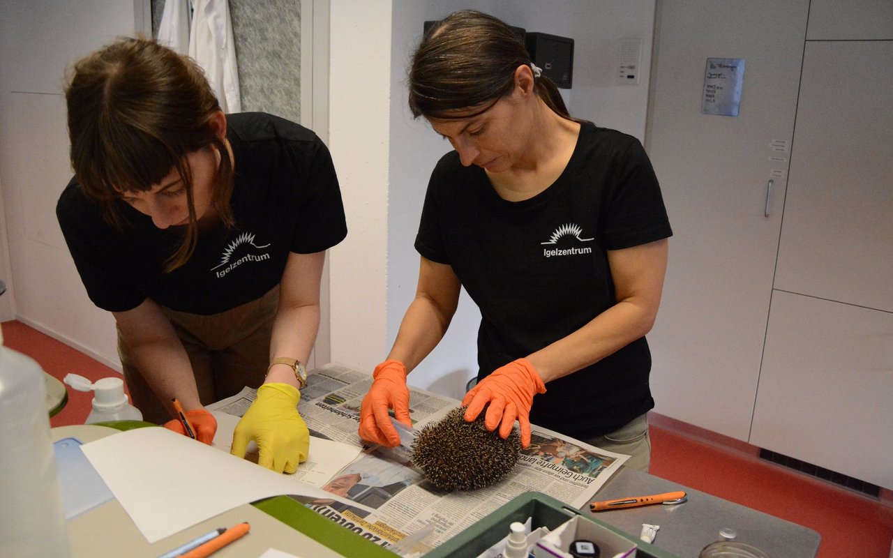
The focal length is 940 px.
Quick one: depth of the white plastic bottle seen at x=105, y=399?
144.2 centimeters
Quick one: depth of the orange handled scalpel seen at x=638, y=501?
141.3 centimeters
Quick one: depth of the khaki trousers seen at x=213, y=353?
208.0 centimeters
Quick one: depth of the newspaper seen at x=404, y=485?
147.3 centimeters
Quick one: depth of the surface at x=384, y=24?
252.7 centimeters
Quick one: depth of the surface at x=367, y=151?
266.8 centimeters
